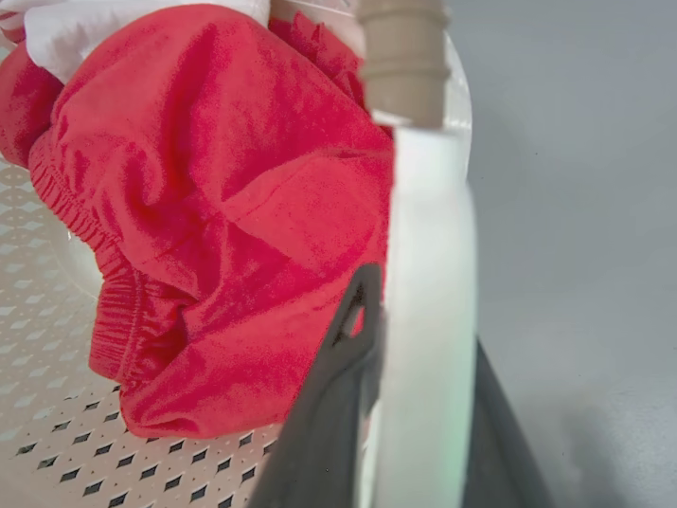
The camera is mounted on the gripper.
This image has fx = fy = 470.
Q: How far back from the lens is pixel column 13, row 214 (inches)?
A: 11.6
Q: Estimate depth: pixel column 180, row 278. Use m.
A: 0.220
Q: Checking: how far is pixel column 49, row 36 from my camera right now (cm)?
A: 25.0
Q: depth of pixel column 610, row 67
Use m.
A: 0.355
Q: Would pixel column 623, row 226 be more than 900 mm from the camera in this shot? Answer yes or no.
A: no
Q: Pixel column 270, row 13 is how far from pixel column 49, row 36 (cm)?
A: 11.4
